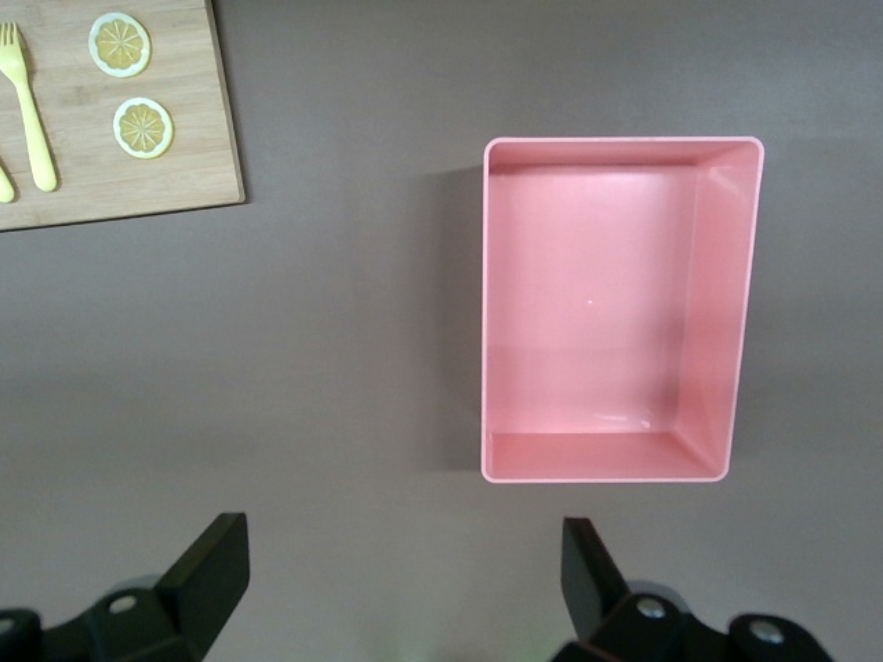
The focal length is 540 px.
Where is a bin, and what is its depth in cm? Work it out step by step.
Location: (621, 462)
Opposite edges: (622, 138), (622, 482)
Size in pixels = 482 − 138 = 344 px
Physical size ≈ 32.3 cm
Depth = focal length × physical size / size in pixels = 540 × 32.3 / 344 = 50.7 cm
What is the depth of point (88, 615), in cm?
10.2
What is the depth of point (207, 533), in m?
0.135
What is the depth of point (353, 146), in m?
0.553
